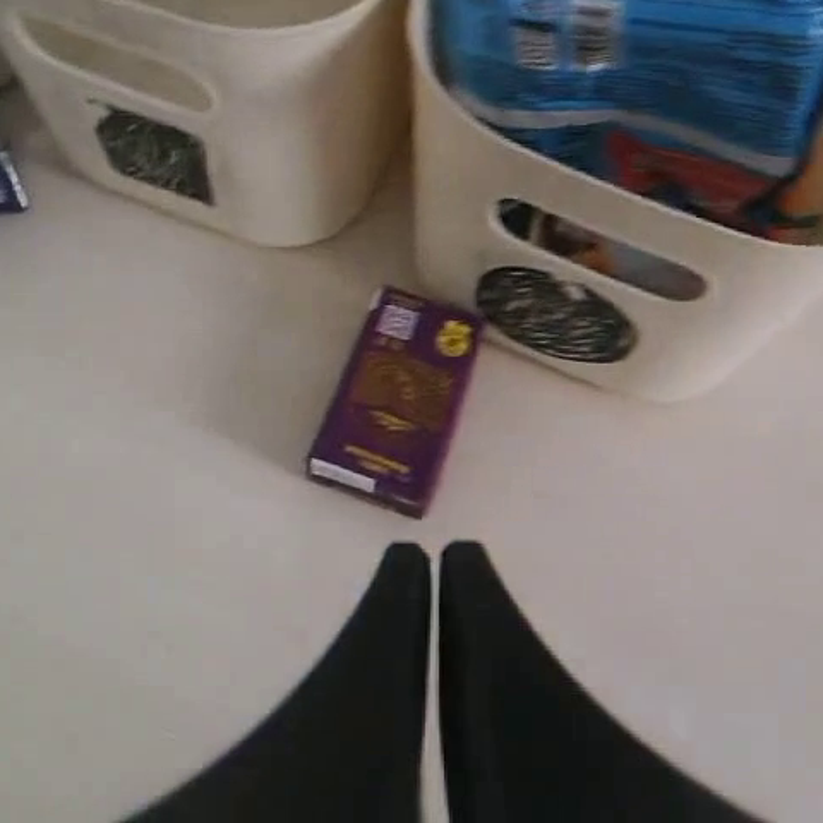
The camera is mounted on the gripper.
<question>Tell me the sideways distance I'd have to cover to line up with the circle bin seen at <249, 119>. Answer in millimeters.</question>
<answer>69 left</answer>
<question>In gripper-forward terms, how far away is the dark purple carton seen at <390, 424> from the tips? Answer in millimeters. Digits only.</question>
<answer>208</answer>
<question>up or down, tool frame, gripper line to the circle bin seen at <249, 119>, how far
Answer in millimeters.</question>
<answer>51 up</answer>
